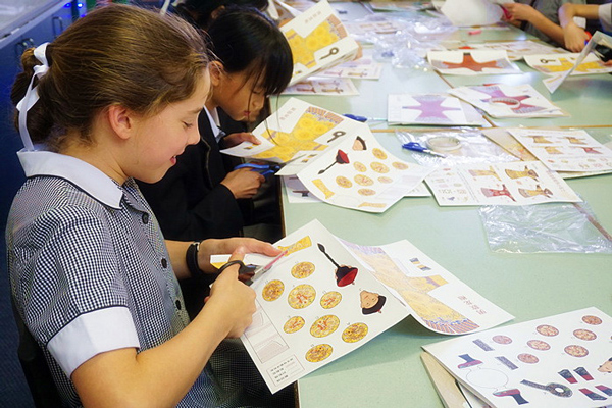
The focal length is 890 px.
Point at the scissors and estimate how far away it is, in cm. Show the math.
Pixel: (420, 149)
Edges: (403, 144), (445, 156)
Span in the image = √((445 - 403)² + (156 - 144)²) = 44 px
Physical span ≈ 8.7 cm
Depth = focal length · physical span / span in the image = 890 · 8.7 / 44 = 176.0 cm
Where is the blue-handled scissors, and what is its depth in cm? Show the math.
Pixel: (260, 168)
Edges: (234, 167), (278, 169)
Span in the image = √((278 - 234)² + (169 - 167)²) = 44 px
Physical span ≈ 9.2 cm
Depth = focal length · physical span / span in the image = 890 · 9.2 / 44 = 186.1 cm
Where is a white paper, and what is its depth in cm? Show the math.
Pixel: (499, 184)
Edges: (425, 182), (572, 190)
Span in the image = √((572 - 425)² + (190 - 182)²) = 147 px
Physical span ≈ 27.2 cm
Depth = focal length · physical span / span in the image = 890 · 27.2 / 147 = 164.7 cm
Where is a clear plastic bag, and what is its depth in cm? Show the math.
Pixel: (461, 152)
Edges: (398, 139), (518, 159)
Span in the image = √((518 - 398)² + (159 - 139)²) = 122 px
Physical span ≈ 24.5 cm
Depth = focal length · physical span / span in the image = 890 · 24.5 / 122 = 178.7 cm
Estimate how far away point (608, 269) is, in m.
1.422
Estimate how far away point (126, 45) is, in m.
1.235
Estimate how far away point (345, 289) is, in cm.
131.2
